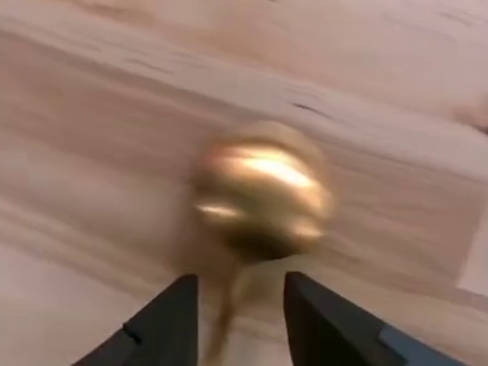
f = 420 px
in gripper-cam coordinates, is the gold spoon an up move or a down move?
Up
